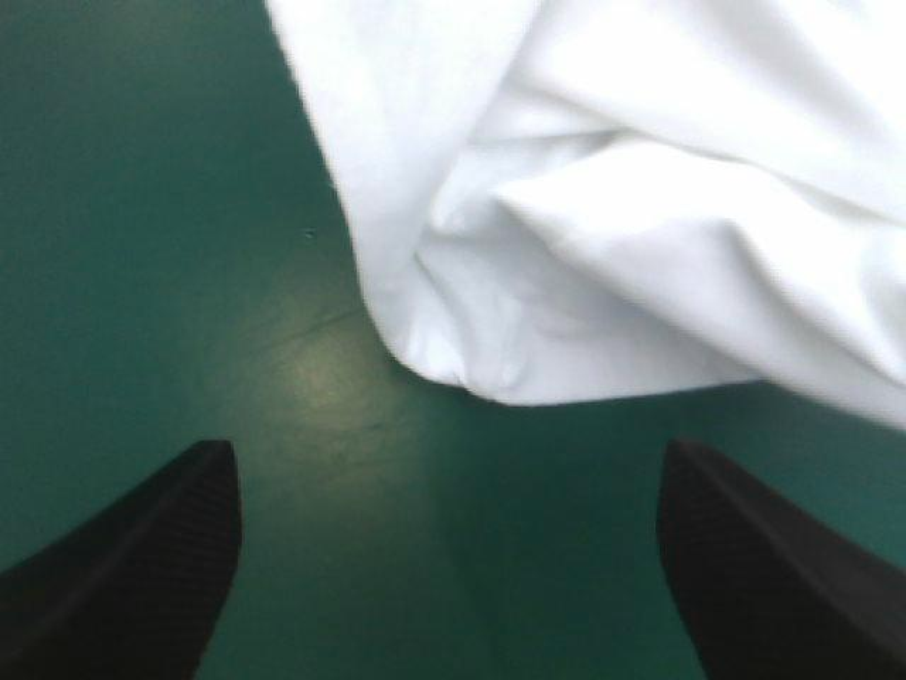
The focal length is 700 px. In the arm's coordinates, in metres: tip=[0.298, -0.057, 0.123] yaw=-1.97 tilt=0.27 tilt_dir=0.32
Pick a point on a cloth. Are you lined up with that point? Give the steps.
Cloth: pixel (605, 199)
Where the gripper would land: (485, 412)
Gap right in the picture ~ 0.026 m
Gap up in the picture ~ 0.048 m
Picture right, in the arm's axes = (cos(yaw), sin(yaw)) = (cos(-1.97), sin(-1.97)) = (-0.389, -0.921)
Picture up, in the arm's axes = (-sin(yaw), cos(yaw)) = (0.921, -0.389)
Move = gap right * picture right + gap up * picture up = 0.026 * (-0.389, -0.921) + 0.048 * (0.921, -0.389) = (0.034, -0.043) m
Goal = tip + move = (0.298, -0.057) + (0.034, -0.043) = (0.332, -0.100) m
Length of the move = sqrt(0.034**2 + (-0.043)**2) = 0.055 m
Lined up (within 0.02 m)? 0.055 >= 0.02, so no
